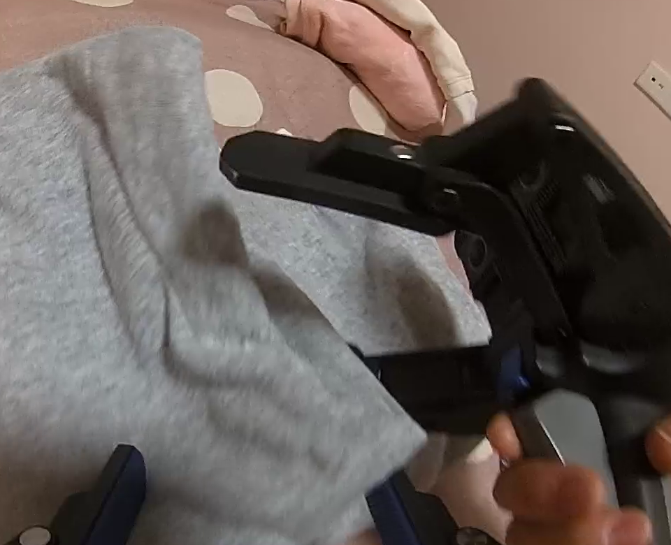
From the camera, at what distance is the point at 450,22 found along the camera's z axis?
1108mm

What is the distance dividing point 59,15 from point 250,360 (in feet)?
1.125

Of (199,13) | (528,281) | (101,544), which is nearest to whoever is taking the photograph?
(101,544)

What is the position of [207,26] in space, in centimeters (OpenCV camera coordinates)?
(-11.2, -25.1, 36.6)

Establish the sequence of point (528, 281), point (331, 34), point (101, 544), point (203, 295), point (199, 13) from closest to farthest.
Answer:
point (101, 544) → point (528, 281) → point (203, 295) → point (199, 13) → point (331, 34)

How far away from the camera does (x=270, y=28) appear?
0.447 meters

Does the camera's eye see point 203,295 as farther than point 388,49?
No

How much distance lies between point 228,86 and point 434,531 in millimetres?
375

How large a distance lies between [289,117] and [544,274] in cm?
34.2

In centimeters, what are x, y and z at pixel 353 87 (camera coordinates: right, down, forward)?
(2.8, -21.9, 47.5)

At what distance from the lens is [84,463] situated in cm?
9.9

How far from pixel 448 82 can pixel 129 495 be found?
506mm

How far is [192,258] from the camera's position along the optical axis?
12.9 centimetres

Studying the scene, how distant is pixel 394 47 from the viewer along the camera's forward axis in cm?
44.7

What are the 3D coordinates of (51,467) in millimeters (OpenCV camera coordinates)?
(-80, 54, 93)

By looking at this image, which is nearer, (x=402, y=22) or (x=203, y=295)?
(x=203, y=295)

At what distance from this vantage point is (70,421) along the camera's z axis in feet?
0.334

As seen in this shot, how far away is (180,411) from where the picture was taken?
117mm

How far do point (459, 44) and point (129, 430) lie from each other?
1300 millimetres

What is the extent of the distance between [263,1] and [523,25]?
0.813m

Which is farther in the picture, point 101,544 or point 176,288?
point 176,288

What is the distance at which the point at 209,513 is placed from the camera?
10.5cm

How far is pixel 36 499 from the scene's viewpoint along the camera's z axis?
86mm
